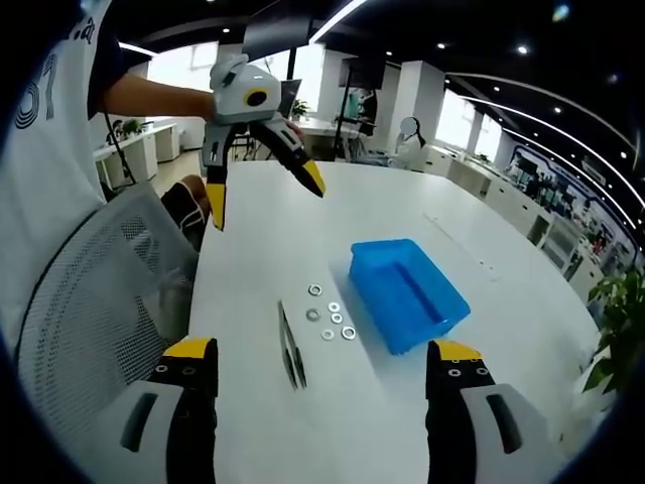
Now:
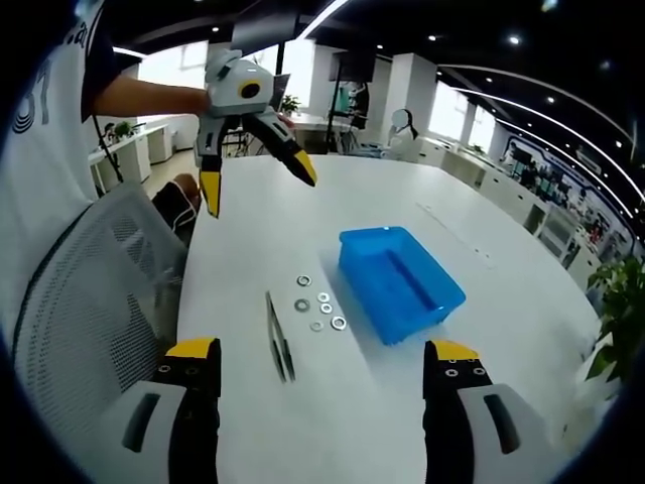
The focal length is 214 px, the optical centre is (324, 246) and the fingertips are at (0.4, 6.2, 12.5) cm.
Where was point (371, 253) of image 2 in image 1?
[380, 265]
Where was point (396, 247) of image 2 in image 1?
[404, 259]
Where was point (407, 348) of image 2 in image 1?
[413, 358]
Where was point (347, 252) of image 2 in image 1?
[358, 264]
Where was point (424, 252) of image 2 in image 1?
[432, 265]
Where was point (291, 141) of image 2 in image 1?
[300, 150]
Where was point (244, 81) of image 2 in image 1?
[250, 88]
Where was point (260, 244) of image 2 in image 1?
[270, 252]
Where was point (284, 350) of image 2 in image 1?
[296, 358]
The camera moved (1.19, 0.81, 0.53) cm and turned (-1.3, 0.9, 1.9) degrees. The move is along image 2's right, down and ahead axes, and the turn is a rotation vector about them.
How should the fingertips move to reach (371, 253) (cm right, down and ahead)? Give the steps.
Same point in image 1: (380, 265)
Lens distortion: small
Without the rotation = (380, 265) rotated by (1.3, -0.9, -1.9) degrees = (377, 258)
Shift in x = 377 - 371 = 6 px, too small to triangulate
Depth ≈ 34.9 cm
Right of the camera = (x - centre x) * depth / focal length = (371 - 324) * 34.9 / 214 = 7.7 cm
Down from the camera = (y - centre y) * depth / focal length = (253 - 246) * 34.9 / 214 = 1.1 cm
Offset = (right, down, depth) - fingertips = (7.7, 1.1, 34.9) - (0.4, 6.2, 12.5) = (7.3, -5.1, 22.4) cm
Between the fingers? no
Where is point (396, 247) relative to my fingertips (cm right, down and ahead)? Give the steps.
Same point in image 1: (404, 259)
Lens distortion: small
Without the rotation = (404, 259) rotated by (1.3, -0.9, -1.9) degrees = (400, 251)
Shift in x = 400 - 396 = 4 px, too small to triangulate
Depth ≈ 35.5 cm
Right of the camera ≈ 12.5 cm
Down from the camera ≈ 0.1 cm
Offset = (right, down, depth) - fingertips = (12.5, 0.1, 35.5) - (0.4, 6.2, 12.5) = (12.1, -6.1, 23.0) cm
Between the fingers? no
